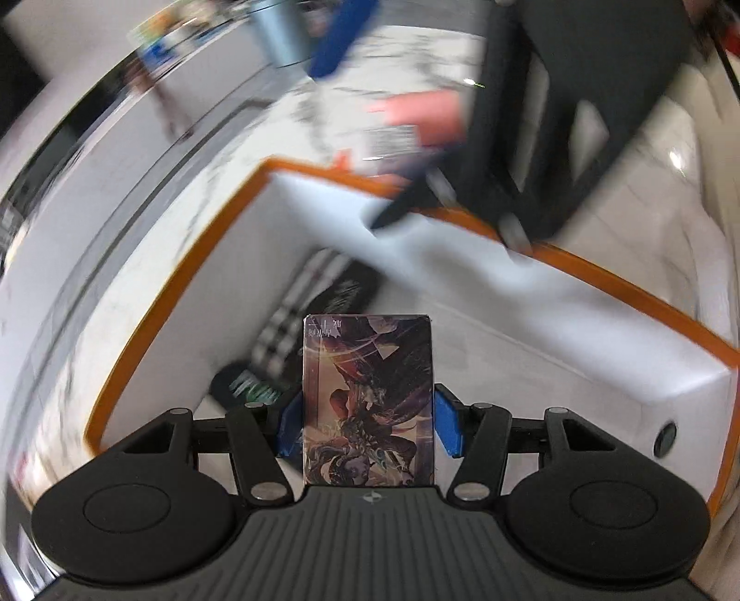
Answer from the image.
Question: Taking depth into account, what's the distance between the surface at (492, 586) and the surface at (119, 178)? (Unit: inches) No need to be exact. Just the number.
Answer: 66

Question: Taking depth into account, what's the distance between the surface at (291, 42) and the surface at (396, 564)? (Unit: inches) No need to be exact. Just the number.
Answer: 71

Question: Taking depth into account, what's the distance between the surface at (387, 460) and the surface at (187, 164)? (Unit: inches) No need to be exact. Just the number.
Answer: 56

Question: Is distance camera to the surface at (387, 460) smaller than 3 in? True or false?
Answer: False

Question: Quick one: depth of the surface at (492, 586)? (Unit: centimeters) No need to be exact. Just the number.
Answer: 4

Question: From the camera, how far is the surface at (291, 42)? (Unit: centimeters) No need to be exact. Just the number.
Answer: 122

